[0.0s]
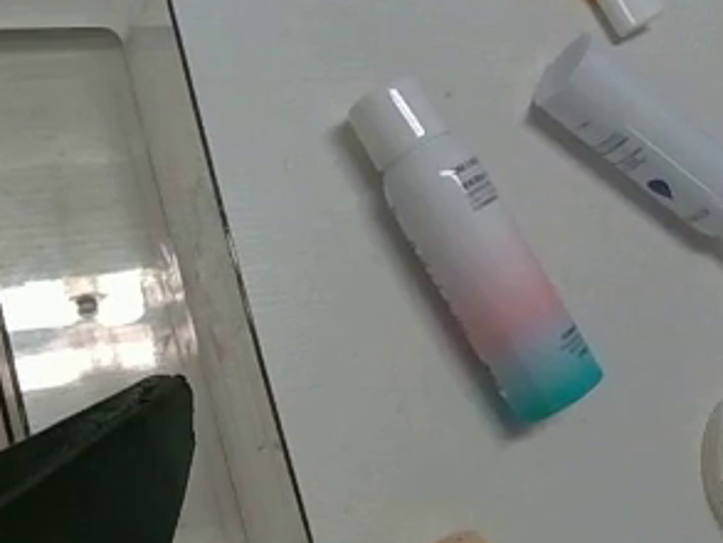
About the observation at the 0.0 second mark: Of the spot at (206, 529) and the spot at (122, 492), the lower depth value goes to the spot at (122, 492).
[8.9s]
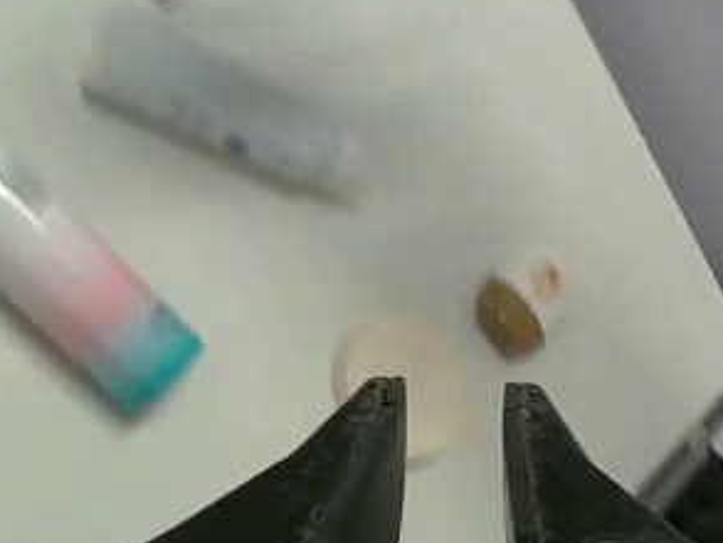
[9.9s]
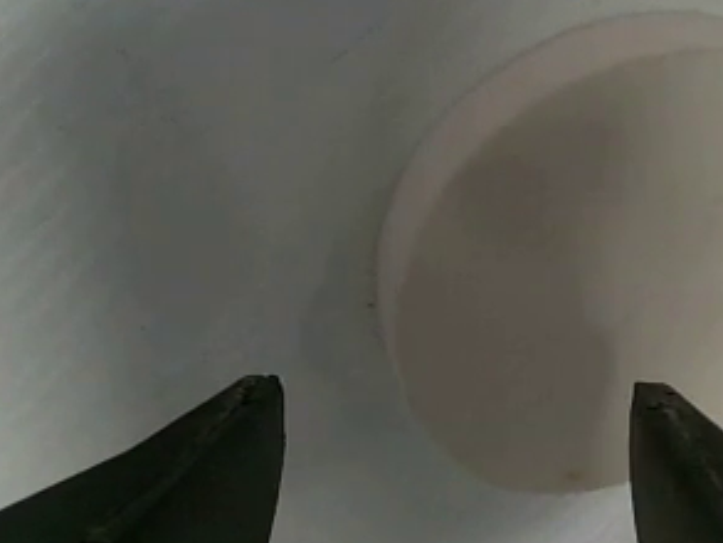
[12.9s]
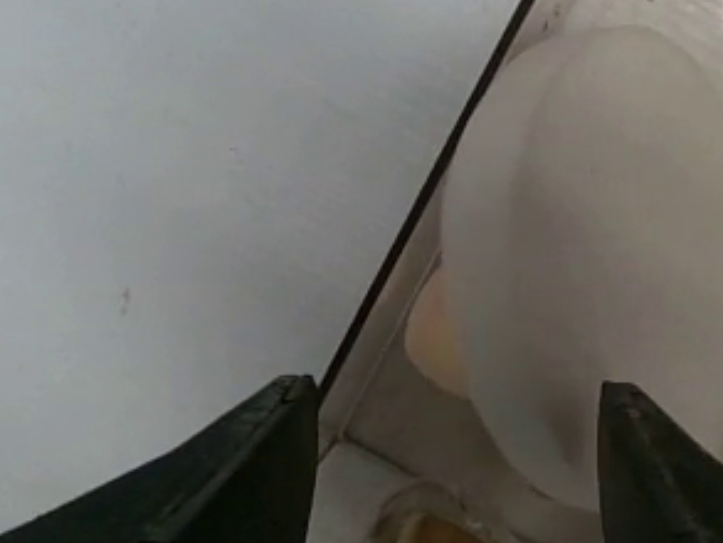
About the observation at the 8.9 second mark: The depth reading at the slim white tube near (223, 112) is 507 mm.
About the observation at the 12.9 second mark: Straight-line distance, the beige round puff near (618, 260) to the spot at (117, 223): 140 mm.
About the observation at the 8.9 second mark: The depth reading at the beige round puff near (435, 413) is 571 mm.
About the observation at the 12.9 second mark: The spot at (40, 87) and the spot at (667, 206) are 160 mm apart.
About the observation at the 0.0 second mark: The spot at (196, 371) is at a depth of 387 mm.
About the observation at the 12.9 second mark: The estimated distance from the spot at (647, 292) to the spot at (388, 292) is 86 mm.
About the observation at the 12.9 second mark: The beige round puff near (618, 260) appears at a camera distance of 155 mm.
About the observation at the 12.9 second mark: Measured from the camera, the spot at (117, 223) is 251 mm away.
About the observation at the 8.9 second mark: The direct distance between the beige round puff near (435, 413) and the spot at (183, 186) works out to 193 mm.
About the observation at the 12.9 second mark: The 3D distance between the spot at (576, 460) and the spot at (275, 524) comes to 55 mm.
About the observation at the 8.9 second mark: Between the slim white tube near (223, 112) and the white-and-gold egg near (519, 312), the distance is 226 mm.
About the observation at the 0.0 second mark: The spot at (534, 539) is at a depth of 428 mm.
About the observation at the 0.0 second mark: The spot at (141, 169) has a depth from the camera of 399 mm.
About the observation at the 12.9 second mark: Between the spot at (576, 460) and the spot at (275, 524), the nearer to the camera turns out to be the spot at (275, 524).
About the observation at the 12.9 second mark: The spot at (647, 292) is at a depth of 158 mm.
